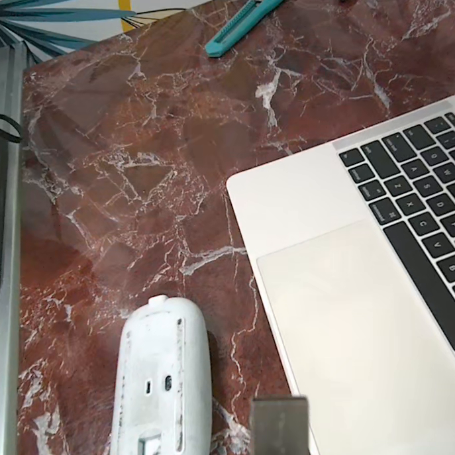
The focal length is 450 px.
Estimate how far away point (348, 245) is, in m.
0.31
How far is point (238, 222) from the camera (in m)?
0.33
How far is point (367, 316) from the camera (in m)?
0.27
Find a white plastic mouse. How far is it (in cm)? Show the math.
Position in the image: (162, 415)
Edge pixels: (115, 399), (210, 408)
Size in the image = √((210 − 115)² + (408 − 399)²) = 95 px
Physical size ≈ 5.4 cm
Distance from the camera = focal length × physical size / size in the image = 450 × 5.4 / 95 = 25.6 cm
